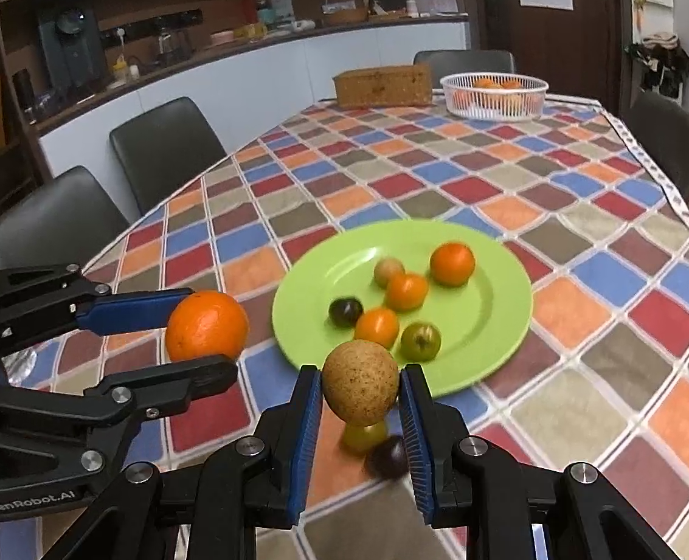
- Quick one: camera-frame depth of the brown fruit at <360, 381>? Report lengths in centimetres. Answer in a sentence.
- Measured from the camera, the brown fruit at <360, 381> is 11.2 centimetres away.
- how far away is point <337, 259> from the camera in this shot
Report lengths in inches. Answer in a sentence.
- Point <337, 259> has a depth from the camera of 14.5 inches.
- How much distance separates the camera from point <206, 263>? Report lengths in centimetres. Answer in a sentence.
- Point <206, 263> lies at roughly 43.6 centimetres from the camera.
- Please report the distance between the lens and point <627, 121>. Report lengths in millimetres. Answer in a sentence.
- The distance between the lens and point <627, 121> is 607 millimetres.
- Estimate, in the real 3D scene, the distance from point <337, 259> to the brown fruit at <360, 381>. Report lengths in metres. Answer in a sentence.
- A straight line from point <337, 259> to the brown fruit at <360, 381> would be 0.261 metres long.
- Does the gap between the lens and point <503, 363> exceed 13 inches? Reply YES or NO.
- NO
